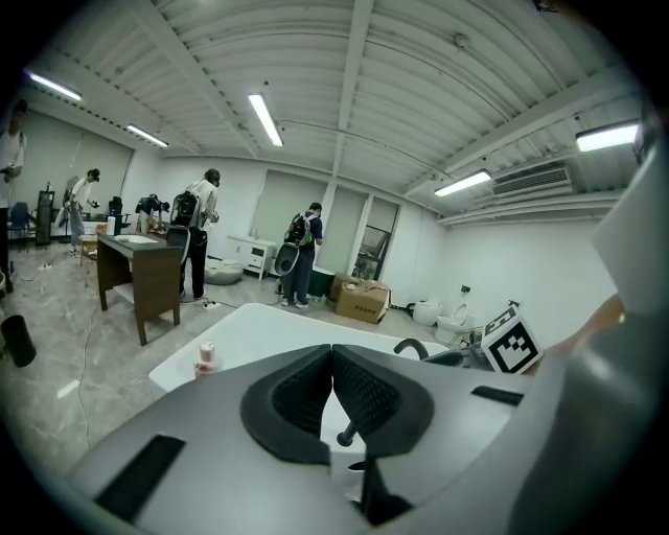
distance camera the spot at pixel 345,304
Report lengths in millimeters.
Approximately 2575 mm.
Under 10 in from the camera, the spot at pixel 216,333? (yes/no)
No
